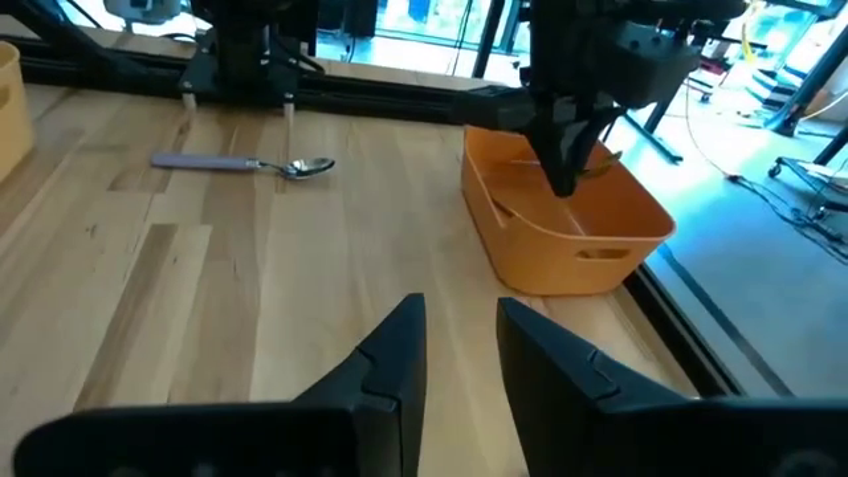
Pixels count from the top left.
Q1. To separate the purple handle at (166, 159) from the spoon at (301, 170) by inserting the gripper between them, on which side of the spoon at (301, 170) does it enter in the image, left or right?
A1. left

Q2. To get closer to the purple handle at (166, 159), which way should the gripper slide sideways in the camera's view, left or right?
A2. left

